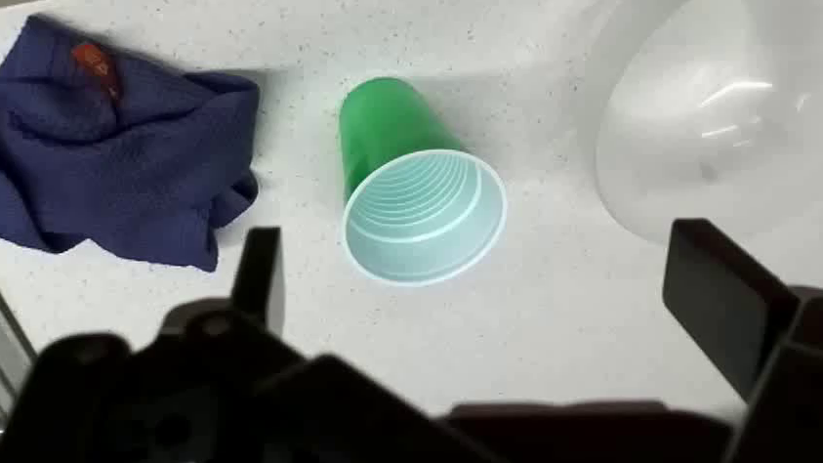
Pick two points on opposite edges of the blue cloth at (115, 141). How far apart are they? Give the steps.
True span ~ 11.7 cm
Edge pixels: (87, 238), (141, 57)
Span in pixels = sqrt((141 - 87)**2 + (238 - 57)**2) = 189 px
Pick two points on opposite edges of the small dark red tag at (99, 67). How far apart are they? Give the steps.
True span ~ 3.2 cm
Edge pixels: (78, 46), (121, 88)
Span in pixels = sqrt((121 - 78)**2 + (88 - 46)**2) = 60 px
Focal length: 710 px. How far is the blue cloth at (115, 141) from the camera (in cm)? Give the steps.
Depth = focal length * true span / span in pixels = 710 * 11.7 / 189 = 44.0 cm
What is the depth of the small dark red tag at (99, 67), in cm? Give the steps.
Depth = focal length * true span / span in pixels = 710 * 3.2 / 60 = 37.9 cm
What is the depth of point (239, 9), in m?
0.423
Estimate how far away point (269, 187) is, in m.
0.497
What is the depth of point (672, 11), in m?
0.386
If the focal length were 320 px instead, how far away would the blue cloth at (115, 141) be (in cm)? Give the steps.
Depth = focal length * true span / span in pixels = 320 * 11.7 / 189 = 19.8 cm
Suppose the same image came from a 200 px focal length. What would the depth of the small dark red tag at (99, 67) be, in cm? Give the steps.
Depth = focal length * true span / span in pixels = 200 * 3.2 / 60 = 10.7 cm
